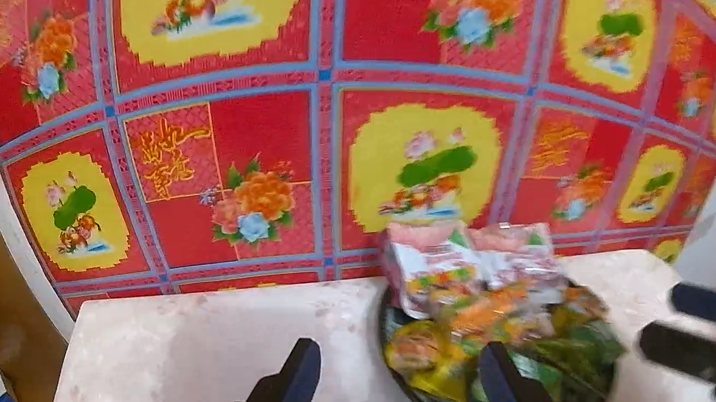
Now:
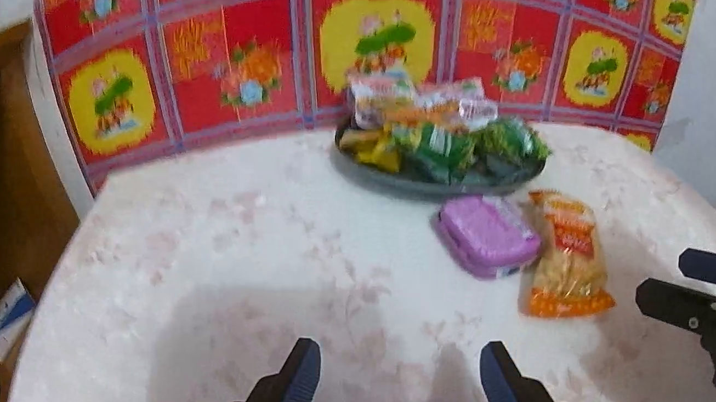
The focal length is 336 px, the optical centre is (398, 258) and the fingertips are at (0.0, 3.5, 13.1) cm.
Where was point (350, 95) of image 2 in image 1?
[389, 250]
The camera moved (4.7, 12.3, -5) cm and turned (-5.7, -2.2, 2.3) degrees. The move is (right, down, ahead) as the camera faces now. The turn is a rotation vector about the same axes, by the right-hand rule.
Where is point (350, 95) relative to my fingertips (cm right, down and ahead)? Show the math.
In image 1: (389, 250)
Lens distortion: too large to triangulate
Depth by eye ≈ 26.3 cm
Right of the camera ≈ -4.2 cm
Down from the camera ≈ -14.1 cm
From the fingertips = (right, down, depth) - fingertips = (-4.2, -14.1, 26.3) - (0.0, 3.5, 13.1) = (-4.2, -17.6, 13.2) cm
Between the fingers? no
